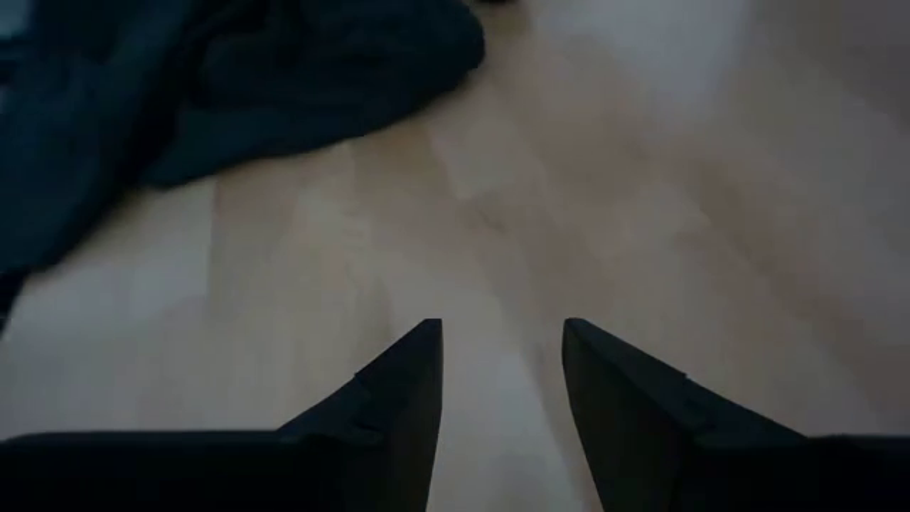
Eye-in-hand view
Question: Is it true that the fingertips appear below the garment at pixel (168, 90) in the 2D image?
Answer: Yes.

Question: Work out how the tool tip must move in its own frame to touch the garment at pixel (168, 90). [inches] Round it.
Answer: 7 in to the left, 2 in up, 8 in forward.

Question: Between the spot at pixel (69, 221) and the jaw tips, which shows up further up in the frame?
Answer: The spot at pixel (69, 221).

